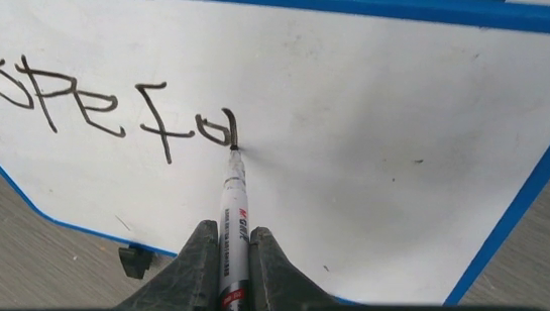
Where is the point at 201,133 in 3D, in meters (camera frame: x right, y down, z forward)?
(-0.033, -0.009, 0.192)

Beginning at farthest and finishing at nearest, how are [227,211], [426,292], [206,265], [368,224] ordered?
1. [426,292]
2. [368,224]
3. [227,211]
4. [206,265]

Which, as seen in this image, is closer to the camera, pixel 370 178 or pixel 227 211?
pixel 227 211

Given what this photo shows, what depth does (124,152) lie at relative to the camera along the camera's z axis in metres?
0.22

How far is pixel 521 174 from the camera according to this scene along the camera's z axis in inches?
6.17

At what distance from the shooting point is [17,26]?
6.73 inches

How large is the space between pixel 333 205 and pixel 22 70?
6.12 inches

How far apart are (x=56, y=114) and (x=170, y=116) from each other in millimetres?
68

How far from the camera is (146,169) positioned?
8.95 inches

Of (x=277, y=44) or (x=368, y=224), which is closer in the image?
(x=277, y=44)

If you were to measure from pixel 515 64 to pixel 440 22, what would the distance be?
0.079 ft

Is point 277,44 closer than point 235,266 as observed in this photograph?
No

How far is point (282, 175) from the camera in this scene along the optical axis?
7.78 inches

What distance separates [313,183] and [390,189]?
0.03 metres

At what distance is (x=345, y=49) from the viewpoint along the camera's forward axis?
0.14 m

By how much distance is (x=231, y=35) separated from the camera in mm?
148

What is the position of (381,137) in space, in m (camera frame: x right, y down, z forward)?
(0.039, -0.006, 0.164)

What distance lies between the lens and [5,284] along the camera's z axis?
370 millimetres

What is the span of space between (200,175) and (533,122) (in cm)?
14.1

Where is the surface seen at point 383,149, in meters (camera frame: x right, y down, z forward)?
(0.041, -0.002, 0.168)

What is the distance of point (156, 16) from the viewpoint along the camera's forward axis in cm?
15.0

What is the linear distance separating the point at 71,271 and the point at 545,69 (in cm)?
35.8

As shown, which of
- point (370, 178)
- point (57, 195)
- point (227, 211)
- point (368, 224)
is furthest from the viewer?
point (57, 195)
